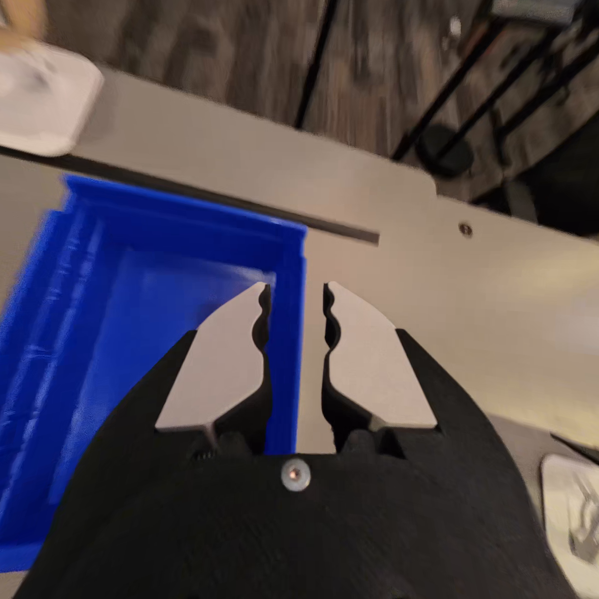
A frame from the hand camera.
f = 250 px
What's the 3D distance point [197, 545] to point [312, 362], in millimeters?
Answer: 289 millimeters
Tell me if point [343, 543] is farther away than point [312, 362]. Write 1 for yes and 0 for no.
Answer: 0
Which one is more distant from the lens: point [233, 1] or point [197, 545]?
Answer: point [233, 1]
